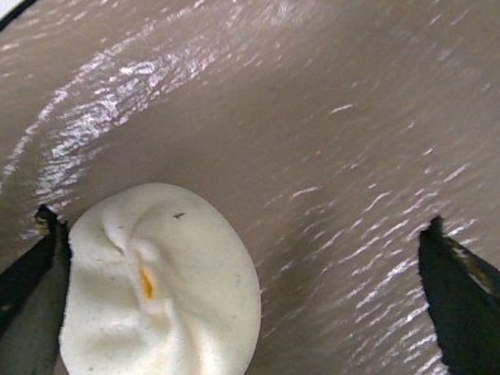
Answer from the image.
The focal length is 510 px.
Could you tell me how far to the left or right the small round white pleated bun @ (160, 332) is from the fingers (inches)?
0.6 inches left
